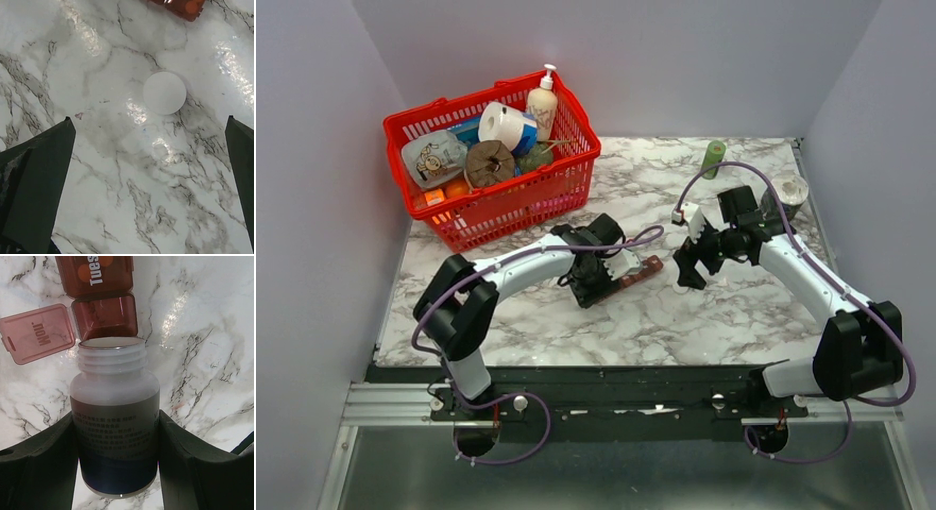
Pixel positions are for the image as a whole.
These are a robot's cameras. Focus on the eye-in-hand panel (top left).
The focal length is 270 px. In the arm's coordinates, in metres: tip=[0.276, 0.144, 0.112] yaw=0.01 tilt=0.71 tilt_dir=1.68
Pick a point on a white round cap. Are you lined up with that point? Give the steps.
White round cap: pixel (164, 92)
Spot straight below the gripper: (161, 97)
Error right in the picture ≈ 0.002 m
Error up in the picture ≈ 0.004 m
Picture right, in the arm's axes = (cos(yaw), sin(yaw)) = (cos(0.01), sin(0.01)) = (1.000, 0.010)
Picture up, in the arm's axes = (-sin(yaw), cos(yaw)) = (-0.010, 1.000)
Move = error right × picture right + error up × picture up = 0.002 × (1.000, 0.010) + 0.004 × (-0.010, 1.000) = (0.002, 0.004) m
New position = tip + move = (0.276, 0.144) + (0.002, 0.004) = (0.278, 0.148) m
Distance to move = √(0.002² + 0.004²) = 0.004 m
Lined up (within 0.02 m)? 0.004 < 0.02, so yes
